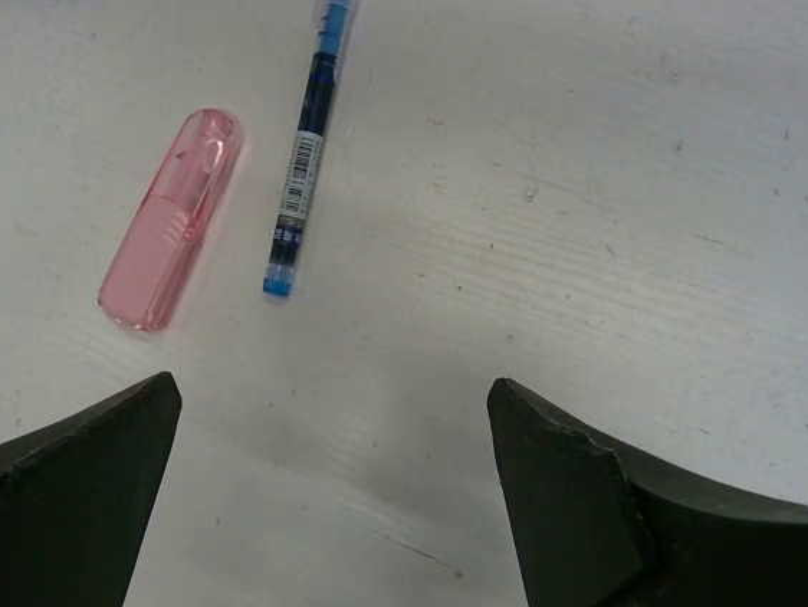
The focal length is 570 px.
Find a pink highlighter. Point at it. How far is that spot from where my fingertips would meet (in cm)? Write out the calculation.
Where the fingertips would meet: at (331, 392), depth ~ 14.9 cm
Pink highlighter: at (158, 252), depth ~ 20.4 cm
Forward = object depth - fingertip depth = 20.4 - 14.9 = 5.5 cm
Right of the fingertips ~ -6.5 cm
Down from the fingertips ~ -4.4 cm
Total distance = sqrt(forward**2 + right**2 + down**2) = sqrt(5.5**2 + (-6.5)**2 + (-4.4)**2) = 9.6 cm
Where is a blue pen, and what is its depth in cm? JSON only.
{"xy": [337, 0], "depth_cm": 19.5}
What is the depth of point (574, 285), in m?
0.185
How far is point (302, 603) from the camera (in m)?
0.206
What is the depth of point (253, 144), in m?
0.208
